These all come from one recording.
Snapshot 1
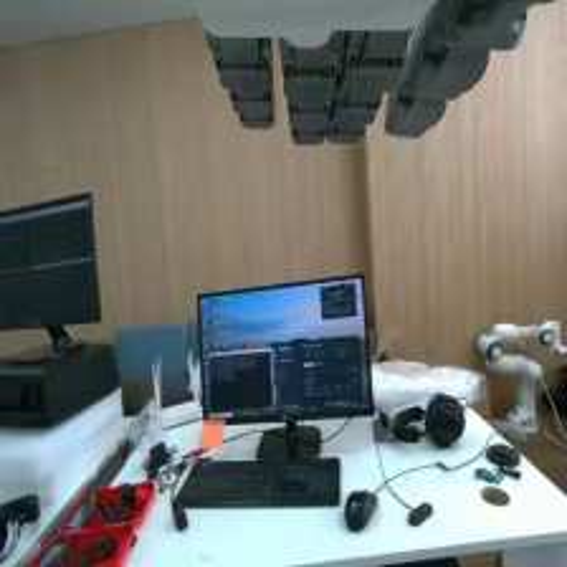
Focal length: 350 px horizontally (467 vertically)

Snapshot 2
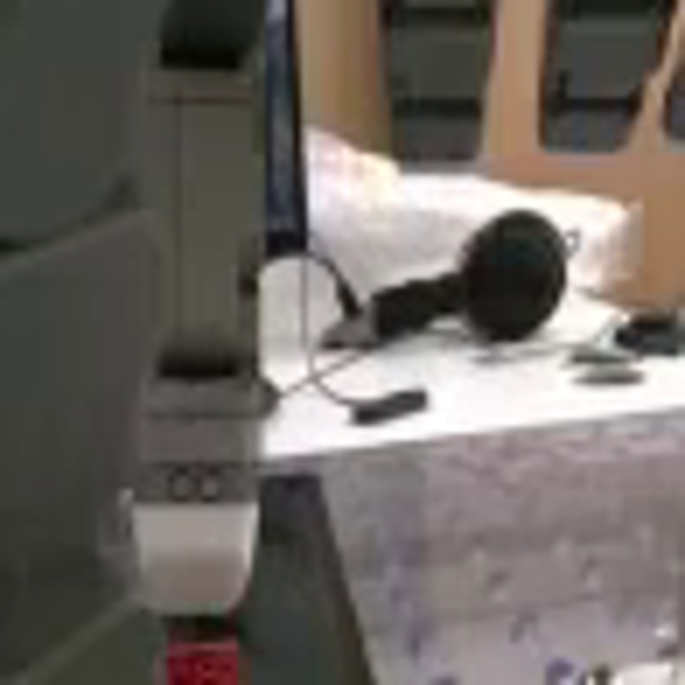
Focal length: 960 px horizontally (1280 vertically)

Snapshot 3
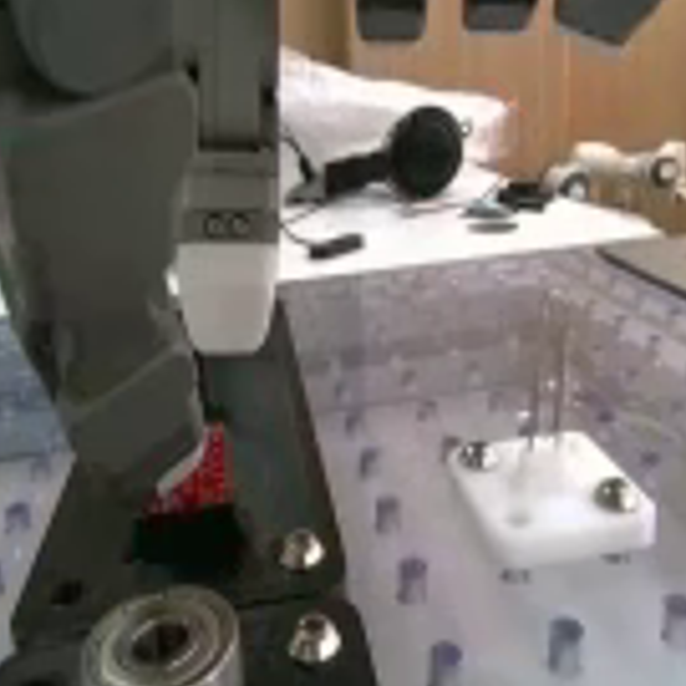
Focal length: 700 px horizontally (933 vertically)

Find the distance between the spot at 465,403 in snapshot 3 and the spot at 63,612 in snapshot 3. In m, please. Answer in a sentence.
As the crow flies, the spot at 465,403 in snapshot 3 to the spot at 63,612 in snapshot 3 is 0.13 m.

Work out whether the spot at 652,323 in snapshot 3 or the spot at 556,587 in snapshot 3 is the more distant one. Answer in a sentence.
Given the spot at 652,323 in snapshot 3 and the spot at 556,587 in snapshot 3, the farther one from the lens is the spot at 652,323 in snapshot 3.

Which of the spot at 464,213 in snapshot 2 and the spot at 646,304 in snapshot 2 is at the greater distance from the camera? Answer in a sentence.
Of the spot at 464,213 in snapshot 2 and the spot at 646,304 in snapshot 2, the more distant from the viewpoint is the spot at 646,304 in snapshot 2.

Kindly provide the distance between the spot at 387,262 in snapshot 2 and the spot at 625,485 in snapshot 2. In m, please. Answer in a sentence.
distance from the spot at 387,262 in snapshot 2 to the spot at 625,485 in snapshot 2 is roughly 0.77 m

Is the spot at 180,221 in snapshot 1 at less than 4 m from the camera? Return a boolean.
true

